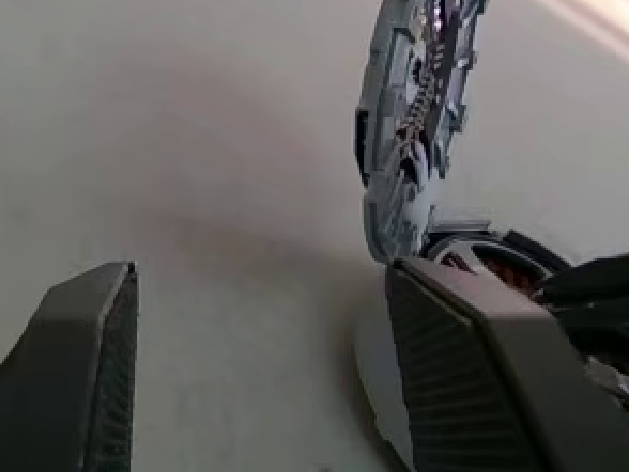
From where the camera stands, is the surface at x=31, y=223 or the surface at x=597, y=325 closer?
surface at x=31, y=223
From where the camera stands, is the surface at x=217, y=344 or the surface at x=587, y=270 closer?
surface at x=217, y=344
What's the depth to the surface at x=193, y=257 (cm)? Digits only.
22.0
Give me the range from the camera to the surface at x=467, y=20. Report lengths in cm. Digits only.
23.2
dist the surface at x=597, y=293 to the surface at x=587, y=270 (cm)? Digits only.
0.8
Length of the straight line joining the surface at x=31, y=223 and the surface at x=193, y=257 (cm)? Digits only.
4.5
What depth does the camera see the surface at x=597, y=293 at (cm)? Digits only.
24.3
